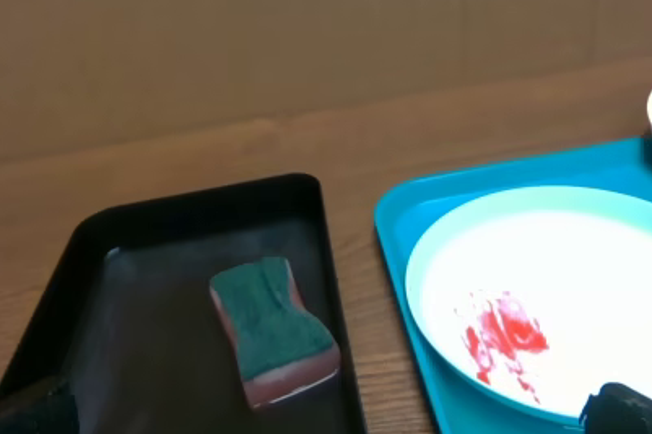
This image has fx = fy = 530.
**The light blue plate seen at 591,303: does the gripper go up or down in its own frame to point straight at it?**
Down.

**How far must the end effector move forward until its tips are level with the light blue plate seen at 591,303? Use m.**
0.186 m.

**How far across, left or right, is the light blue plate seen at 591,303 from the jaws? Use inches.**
5.9 in to the right.

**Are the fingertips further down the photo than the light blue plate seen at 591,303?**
Yes.

